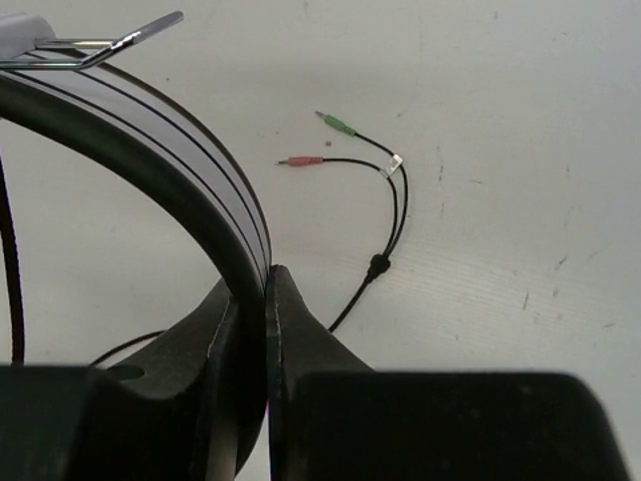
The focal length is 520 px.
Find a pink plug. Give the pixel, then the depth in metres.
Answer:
[299, 161], 0.518 metres

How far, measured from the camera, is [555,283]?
45.1 cm

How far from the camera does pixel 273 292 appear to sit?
118mm

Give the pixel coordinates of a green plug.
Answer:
[332,123]

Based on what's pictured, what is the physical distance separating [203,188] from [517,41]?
1.558 feet

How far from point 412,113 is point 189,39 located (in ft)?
0.891

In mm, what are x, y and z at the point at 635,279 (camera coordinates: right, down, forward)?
(253, 31, 439)

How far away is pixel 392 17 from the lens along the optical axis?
52.6 centimetres

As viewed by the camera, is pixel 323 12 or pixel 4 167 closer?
pixel 323 12

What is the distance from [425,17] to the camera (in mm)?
518

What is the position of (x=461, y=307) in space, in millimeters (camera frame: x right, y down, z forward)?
(122, 57, 464)

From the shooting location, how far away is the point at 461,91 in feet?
1.631

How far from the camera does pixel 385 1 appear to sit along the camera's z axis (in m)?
0.531

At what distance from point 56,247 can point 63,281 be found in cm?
4.2

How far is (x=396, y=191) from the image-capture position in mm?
495

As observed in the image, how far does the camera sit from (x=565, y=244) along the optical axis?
0.455m

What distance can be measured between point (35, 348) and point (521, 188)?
0.524 m

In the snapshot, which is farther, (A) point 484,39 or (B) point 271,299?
(A) point 484,39

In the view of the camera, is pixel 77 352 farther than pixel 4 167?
No
